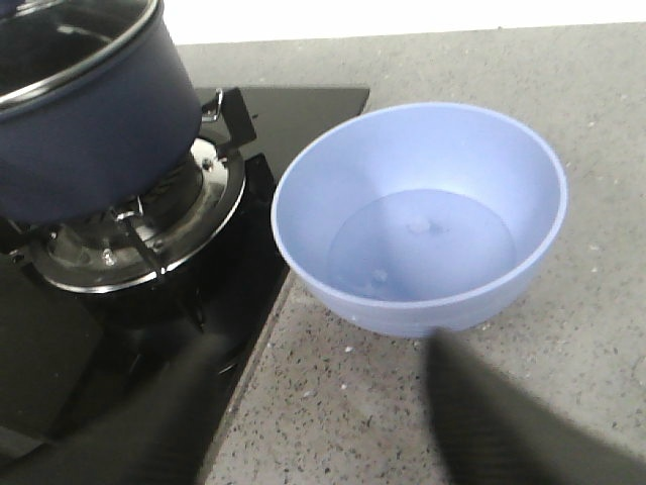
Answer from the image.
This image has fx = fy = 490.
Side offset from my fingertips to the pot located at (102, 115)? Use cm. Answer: Maybe 12.2 cm to the left.
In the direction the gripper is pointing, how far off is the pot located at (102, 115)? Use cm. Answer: 18.2 cm forward.
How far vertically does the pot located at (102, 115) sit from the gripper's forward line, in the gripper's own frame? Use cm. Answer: Moving 3.5 cm up aligns it.
